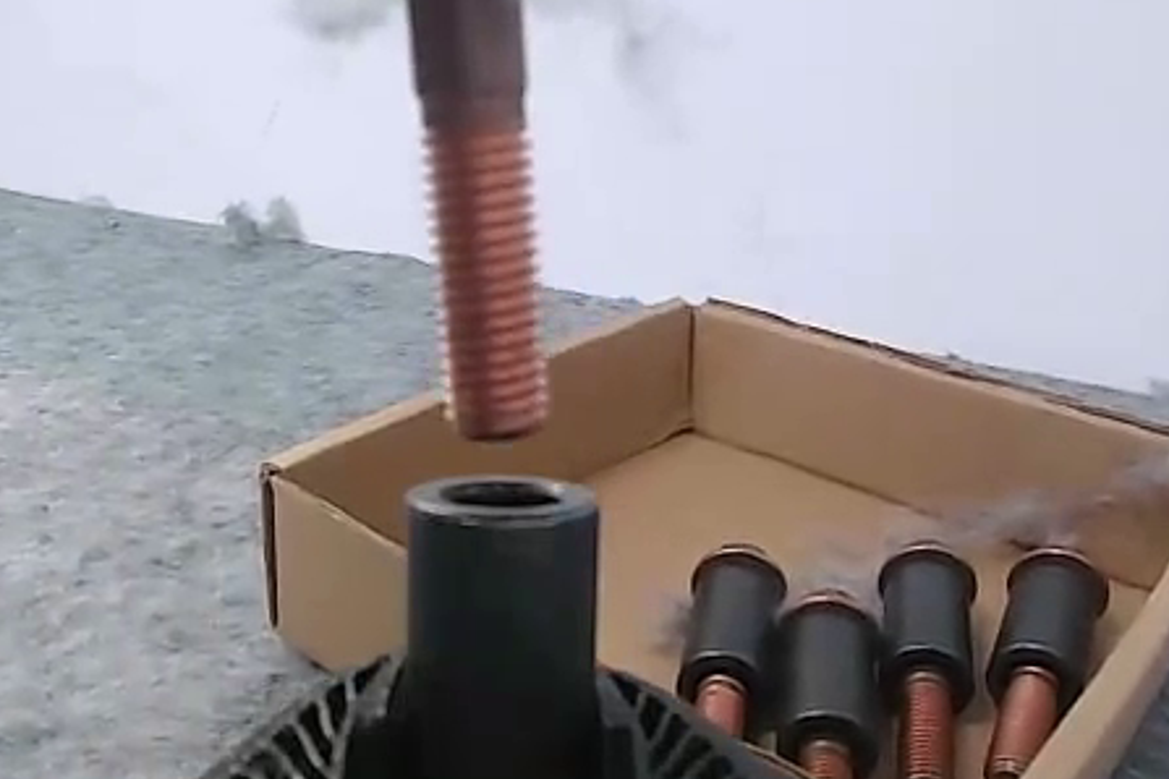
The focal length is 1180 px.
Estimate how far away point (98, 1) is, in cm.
51.9
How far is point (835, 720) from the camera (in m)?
0.212
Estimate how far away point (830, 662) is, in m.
0.224
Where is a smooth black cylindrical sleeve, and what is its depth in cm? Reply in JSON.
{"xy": [498, 628], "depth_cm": 10.8}
